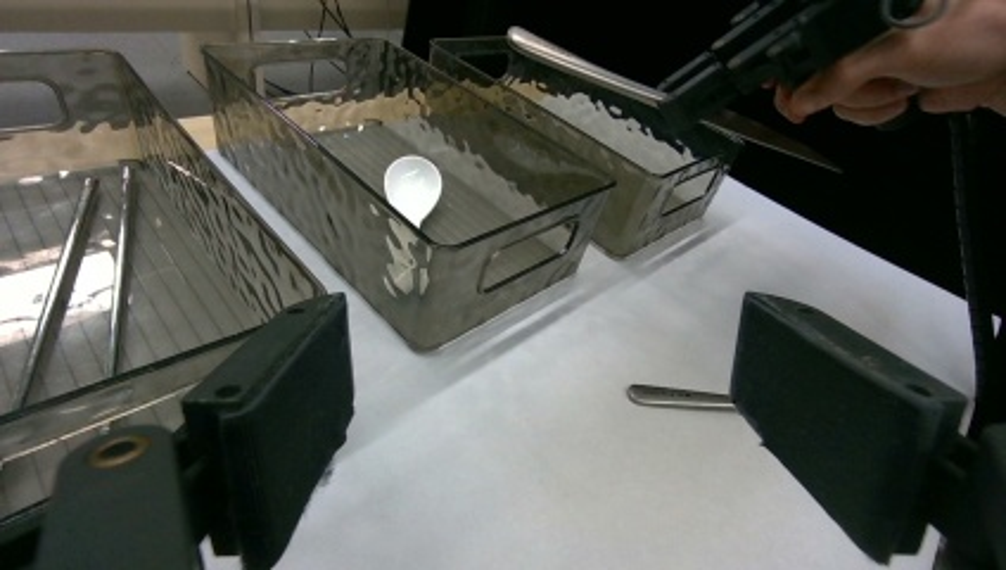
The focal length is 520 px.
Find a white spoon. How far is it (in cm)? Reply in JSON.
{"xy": [411, 188], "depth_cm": 37.9}
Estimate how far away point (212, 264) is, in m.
0.30
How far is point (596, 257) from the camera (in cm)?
40.0
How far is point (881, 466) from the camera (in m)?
0.07
